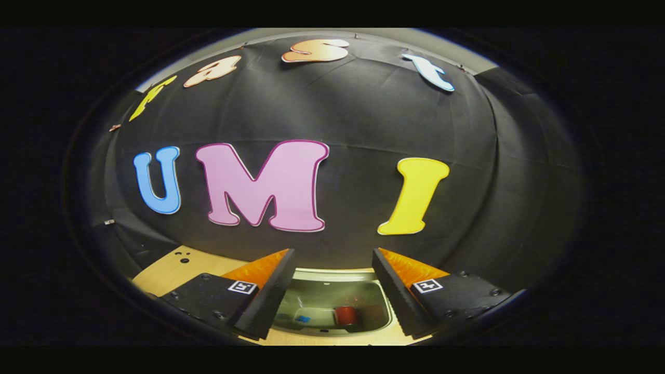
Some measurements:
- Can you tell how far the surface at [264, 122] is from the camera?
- About 336 mm from the camera.
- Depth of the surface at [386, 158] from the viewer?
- I'd estimate 386 mm.
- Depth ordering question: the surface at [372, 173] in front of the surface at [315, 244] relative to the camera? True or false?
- true
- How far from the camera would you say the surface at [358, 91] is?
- Somewhere near 324 mm.
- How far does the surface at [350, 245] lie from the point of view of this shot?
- Roughly 490 mm.
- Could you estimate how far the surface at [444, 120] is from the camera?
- 352 mm or so.
